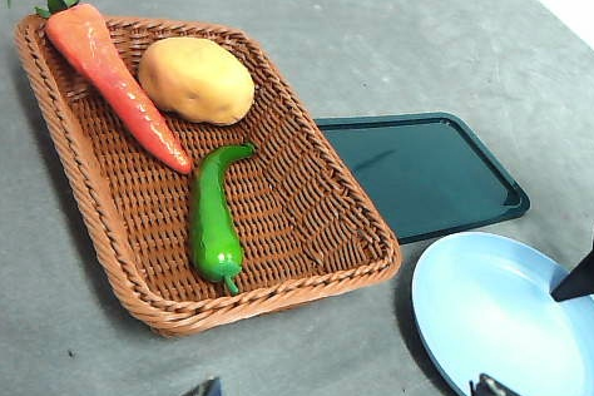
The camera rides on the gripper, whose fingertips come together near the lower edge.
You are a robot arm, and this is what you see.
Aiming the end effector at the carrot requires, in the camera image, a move up.
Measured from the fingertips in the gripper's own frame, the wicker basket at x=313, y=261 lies 2.7 centimetres left, 6.7 centimetres down and 29.9 centimetres forward.
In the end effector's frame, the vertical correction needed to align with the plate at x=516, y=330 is 13.9 centimetres down.
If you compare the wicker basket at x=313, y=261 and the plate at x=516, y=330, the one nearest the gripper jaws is the wicker basket.
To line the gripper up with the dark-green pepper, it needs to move 9.3 centimetres left.
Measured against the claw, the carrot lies left.
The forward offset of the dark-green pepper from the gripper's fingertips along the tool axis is 26.1 centimetres.
